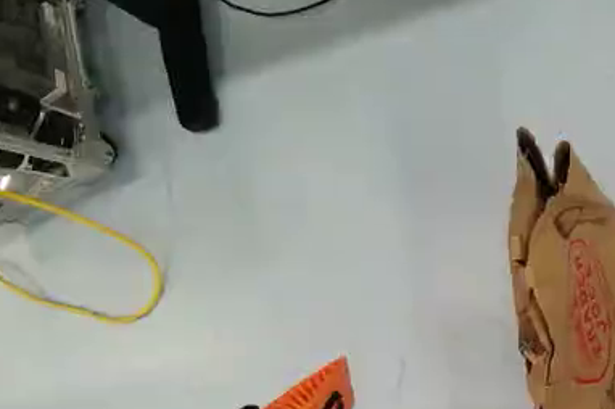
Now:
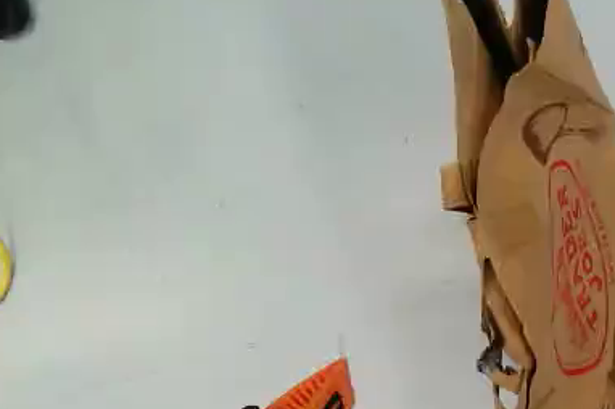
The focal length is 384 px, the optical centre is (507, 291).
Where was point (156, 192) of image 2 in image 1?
[287, 247]
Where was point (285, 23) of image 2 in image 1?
[398, 143]
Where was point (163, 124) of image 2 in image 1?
[302, 201]
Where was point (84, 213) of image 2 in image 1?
[230, 257]
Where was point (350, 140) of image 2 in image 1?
[431, 220]
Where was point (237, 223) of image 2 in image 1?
[341, 272]
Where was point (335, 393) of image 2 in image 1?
on the gripper
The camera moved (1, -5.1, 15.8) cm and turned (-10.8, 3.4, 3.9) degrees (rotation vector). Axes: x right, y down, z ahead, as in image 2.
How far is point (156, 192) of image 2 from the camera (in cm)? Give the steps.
Match in image 1: (287, 247)
Lens distortion: too large to triangulate
Depth by eye ≈ 50.9 cm
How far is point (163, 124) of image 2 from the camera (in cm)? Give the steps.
Match in image 1: (302, 201)
Lens distortion: too large to triangulate
Depth by eye ≈ 48.9 cm
